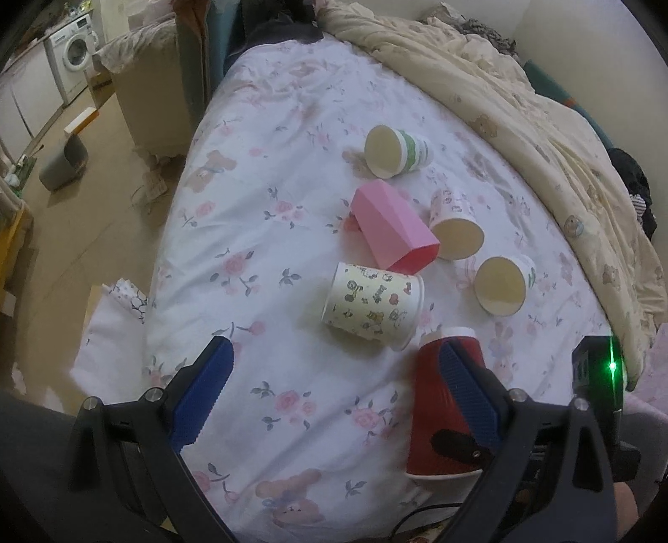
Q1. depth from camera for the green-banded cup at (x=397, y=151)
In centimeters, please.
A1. 28.9 centimeters

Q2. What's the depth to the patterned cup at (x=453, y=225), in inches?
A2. 10.0 inches

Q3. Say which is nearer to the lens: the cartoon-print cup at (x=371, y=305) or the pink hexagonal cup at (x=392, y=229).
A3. the cartoon-print cup

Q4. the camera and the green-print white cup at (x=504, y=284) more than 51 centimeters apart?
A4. nope

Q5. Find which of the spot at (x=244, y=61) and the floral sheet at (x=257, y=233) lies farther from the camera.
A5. the spot at (x=244, y=61)

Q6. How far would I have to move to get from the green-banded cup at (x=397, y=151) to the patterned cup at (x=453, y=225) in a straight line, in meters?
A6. 0.116 meters

